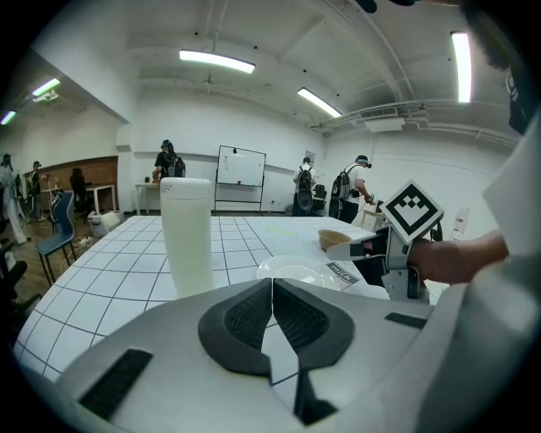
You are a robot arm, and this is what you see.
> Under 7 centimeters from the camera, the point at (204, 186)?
No
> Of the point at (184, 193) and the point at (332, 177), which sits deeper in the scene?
The point at (332, 177)
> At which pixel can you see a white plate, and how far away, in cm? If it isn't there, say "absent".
(292, 273), 26 centimeters
